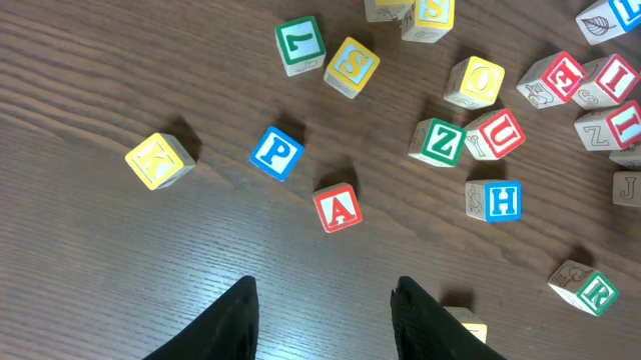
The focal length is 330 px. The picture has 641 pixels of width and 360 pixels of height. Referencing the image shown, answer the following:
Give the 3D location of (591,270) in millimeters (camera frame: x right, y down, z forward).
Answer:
(224, 75, 268)

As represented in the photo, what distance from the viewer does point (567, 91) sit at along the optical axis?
0.830ft

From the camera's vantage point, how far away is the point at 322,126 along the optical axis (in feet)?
0.878

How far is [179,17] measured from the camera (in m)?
0.253

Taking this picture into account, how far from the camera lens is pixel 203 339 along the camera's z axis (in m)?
0.062

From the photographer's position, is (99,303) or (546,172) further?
(546,172)

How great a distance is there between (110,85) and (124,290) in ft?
0.537

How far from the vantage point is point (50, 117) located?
0.249m

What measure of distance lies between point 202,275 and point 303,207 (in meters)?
0.100

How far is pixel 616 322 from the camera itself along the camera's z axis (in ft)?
0.991

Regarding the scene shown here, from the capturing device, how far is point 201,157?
26.0 centimetres

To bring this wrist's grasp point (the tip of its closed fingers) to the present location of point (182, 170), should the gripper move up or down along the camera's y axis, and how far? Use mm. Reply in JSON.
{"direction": "up", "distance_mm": 41}

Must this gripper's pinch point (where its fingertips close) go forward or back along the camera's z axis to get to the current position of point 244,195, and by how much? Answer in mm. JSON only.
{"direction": "forward", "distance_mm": 170}

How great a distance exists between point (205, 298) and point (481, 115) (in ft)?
0.913

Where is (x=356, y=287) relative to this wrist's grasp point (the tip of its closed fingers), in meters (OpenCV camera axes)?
(0.029, 0.058, 0.183)

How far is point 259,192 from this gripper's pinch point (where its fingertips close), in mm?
180

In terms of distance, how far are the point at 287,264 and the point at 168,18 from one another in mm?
218

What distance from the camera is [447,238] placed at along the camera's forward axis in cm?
28.3

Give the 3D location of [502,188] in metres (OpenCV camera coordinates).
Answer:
(0.140, 0.006, 0.252)

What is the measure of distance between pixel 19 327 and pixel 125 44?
23.8cm

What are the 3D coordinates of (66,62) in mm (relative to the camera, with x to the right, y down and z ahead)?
(-197, -91, 248)

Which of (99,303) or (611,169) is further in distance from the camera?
(611,169)

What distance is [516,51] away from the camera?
279 millimetres

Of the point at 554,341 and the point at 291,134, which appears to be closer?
the point at 291,134

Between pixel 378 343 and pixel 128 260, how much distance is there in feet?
0.721
